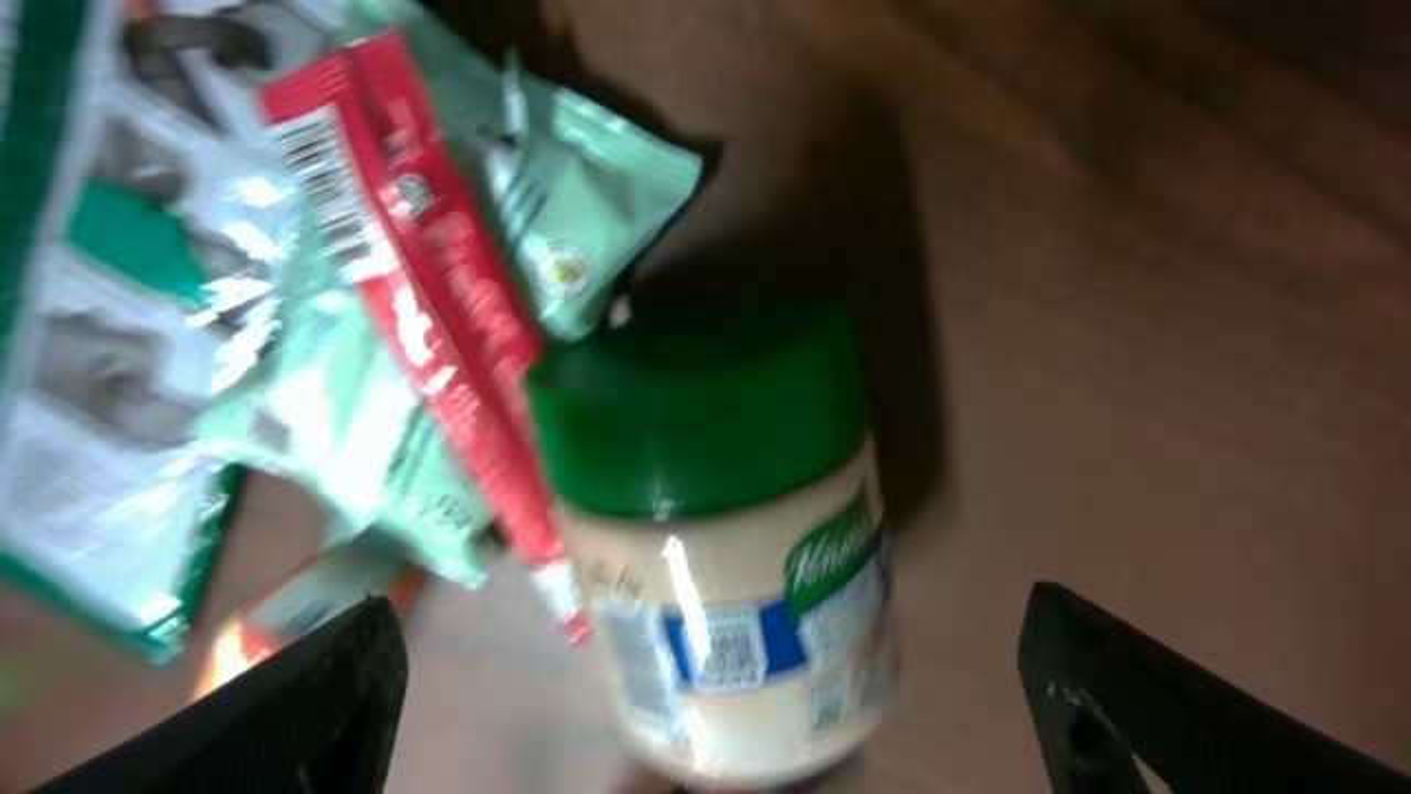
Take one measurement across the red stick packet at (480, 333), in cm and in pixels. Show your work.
Physical size ≈ 3.0 cm
Opposite edges: (405, 371), (524, 312)
Size in the image = sqrt((524 - 405)^2 + (371 - 312)^2) = 133 px
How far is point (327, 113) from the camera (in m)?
0.135
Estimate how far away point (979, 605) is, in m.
0.189
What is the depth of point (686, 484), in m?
0.119
